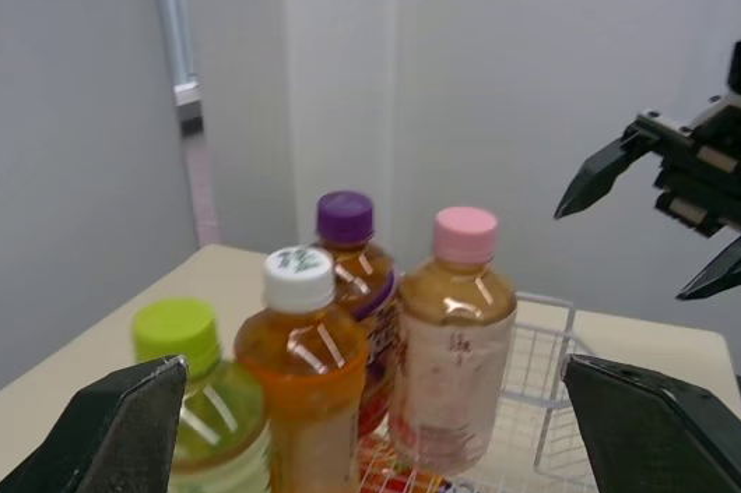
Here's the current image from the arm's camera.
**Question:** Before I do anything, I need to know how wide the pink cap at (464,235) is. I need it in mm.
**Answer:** Approximately 27 mm.

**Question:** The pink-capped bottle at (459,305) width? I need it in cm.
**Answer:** Approximately 5.2 cm.

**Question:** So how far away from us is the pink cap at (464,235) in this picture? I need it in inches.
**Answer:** Approximately 9.2 in.

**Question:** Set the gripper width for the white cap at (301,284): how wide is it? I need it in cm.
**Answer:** Approximately 2.7 cm.

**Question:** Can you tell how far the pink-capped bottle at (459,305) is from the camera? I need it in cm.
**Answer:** Approximately 24.5 cm.

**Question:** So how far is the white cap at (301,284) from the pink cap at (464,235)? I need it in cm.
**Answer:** Approximately 7.7 cm.

